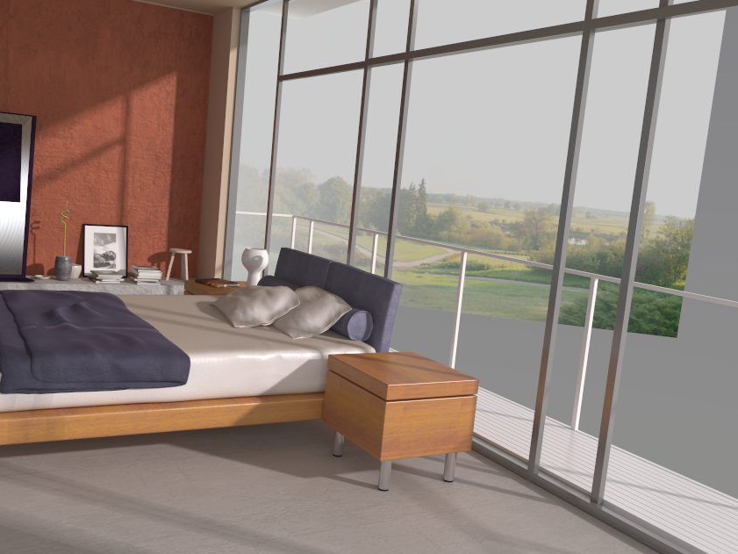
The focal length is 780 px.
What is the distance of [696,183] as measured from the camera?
23.4 metres

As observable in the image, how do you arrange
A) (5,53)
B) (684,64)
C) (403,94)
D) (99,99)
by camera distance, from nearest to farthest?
(403,94) < (5,53) < (99,99) < (684,64)

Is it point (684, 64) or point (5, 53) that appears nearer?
point (5, 53)

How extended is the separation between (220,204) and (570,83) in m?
18.0

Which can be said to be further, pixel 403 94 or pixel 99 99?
pixel 99 99

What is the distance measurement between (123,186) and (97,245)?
679 mm

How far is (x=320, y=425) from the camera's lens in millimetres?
4833

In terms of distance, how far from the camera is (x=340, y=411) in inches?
163

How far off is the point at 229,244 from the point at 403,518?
5187 millimetres

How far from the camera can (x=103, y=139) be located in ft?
26.4

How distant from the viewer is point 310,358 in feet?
14.2

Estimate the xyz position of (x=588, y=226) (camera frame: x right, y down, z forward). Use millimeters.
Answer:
(6732, -1533, 24028)

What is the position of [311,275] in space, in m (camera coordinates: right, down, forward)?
(-0.41, -0.01, 5.56)

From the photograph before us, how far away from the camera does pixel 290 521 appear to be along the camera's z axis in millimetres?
3450

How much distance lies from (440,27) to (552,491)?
2192cm

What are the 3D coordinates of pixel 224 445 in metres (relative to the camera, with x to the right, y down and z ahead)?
(-0.81, 0.94, 4.31)

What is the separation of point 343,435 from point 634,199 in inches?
74.3

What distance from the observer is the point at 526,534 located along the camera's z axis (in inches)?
140

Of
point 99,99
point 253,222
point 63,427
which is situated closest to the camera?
point 63,427

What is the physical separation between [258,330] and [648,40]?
21.8 metres

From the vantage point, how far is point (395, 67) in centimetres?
2443

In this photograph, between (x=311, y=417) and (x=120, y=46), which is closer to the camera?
(x=311, y=417)

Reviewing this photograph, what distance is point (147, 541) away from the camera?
3137mm
